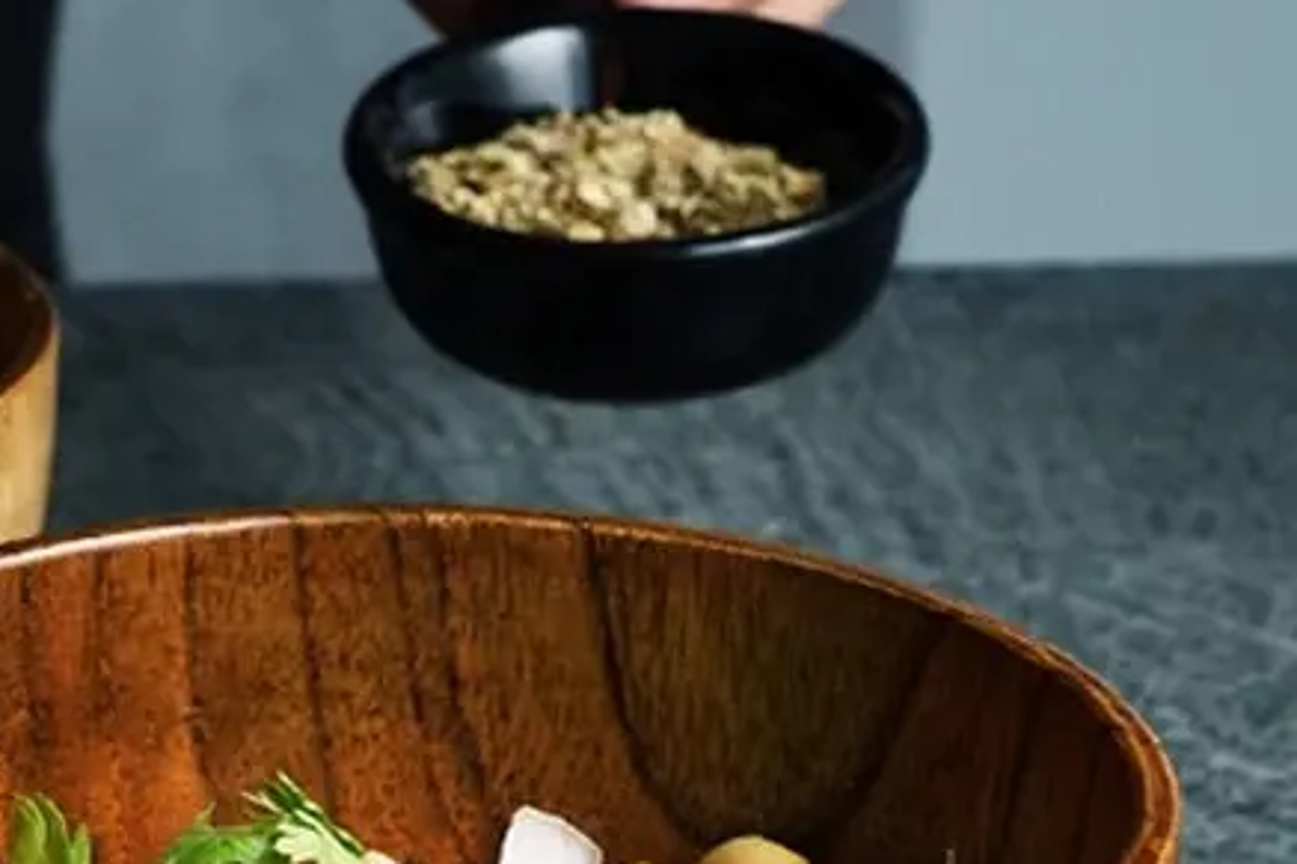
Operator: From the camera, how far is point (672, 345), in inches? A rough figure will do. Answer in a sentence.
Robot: The depth is 32 inches.
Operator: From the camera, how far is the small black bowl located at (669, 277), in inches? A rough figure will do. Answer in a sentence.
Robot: The depth is 32 inches.
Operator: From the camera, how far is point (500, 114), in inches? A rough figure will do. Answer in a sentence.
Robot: The depth is 35 inches.
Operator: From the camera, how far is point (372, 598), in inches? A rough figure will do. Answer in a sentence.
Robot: The depth is 24 inches.
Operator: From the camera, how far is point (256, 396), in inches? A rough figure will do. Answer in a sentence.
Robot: The depth is 37 inches.
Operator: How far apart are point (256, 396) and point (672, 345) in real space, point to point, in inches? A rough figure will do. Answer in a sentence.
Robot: It's about 5 inches.
